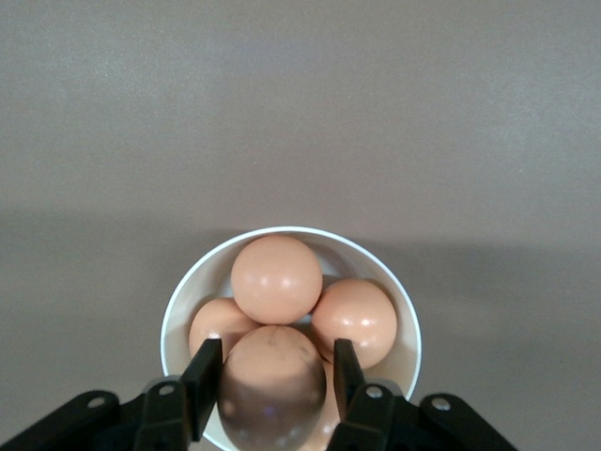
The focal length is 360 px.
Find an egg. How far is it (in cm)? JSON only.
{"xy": [276, 272], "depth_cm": 15.0}
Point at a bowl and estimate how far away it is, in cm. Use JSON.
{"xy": [343, 258], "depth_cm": 19.2}
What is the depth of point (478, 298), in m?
0.20
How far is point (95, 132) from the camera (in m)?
0.19
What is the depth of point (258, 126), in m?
0.19
